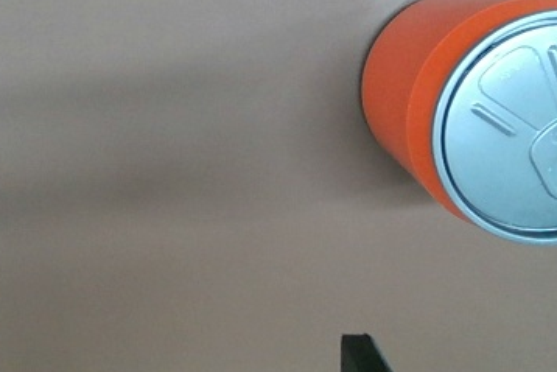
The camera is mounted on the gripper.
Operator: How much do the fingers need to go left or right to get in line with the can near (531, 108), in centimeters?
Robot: 23.2 cm right or so.
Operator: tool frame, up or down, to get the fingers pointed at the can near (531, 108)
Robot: It's up.
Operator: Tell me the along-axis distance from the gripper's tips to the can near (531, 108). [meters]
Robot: That'd be 0.242 m.
